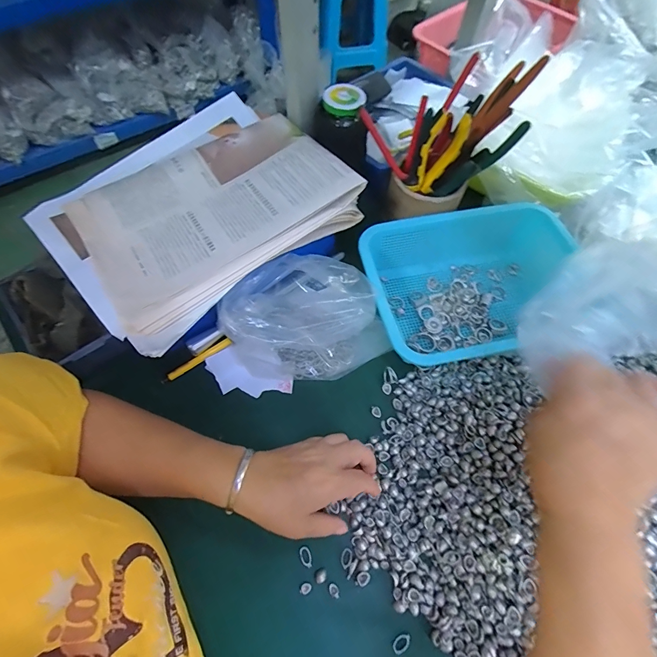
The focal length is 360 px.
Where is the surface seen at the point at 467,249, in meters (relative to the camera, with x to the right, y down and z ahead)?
(0.196, -0.112, 0.511)

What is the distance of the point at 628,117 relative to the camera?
0.50m

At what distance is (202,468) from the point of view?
315 millimetres

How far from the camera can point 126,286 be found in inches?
15.11

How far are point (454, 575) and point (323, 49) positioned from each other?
1.93 meters

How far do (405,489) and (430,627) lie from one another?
0.11 metres

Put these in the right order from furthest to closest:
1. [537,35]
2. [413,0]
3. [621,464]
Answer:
1. [413,0]
2. [537,35]
3. [621,464]

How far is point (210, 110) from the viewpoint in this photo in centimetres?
47.9

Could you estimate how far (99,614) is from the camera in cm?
21.4

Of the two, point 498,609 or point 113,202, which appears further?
point 113,202

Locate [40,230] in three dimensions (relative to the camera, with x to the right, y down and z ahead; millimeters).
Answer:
(-341, -116, 428)

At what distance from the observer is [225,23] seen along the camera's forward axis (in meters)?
1.58

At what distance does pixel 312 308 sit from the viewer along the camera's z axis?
40.4 centimetres

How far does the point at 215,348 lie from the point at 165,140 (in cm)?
28.3

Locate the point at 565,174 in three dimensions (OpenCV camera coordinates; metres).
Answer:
(0.319, -0.208, 0.488)

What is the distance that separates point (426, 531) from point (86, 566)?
0.28 m

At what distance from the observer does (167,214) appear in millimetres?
419

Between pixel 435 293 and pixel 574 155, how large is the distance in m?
0.27

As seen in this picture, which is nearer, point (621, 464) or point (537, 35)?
point (621, 464)

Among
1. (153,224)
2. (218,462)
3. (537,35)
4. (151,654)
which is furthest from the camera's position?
(537,35)

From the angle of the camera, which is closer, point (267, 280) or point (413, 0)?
point (267, 280)

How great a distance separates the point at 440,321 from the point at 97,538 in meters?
0.40

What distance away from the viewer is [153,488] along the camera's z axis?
32.9 cm
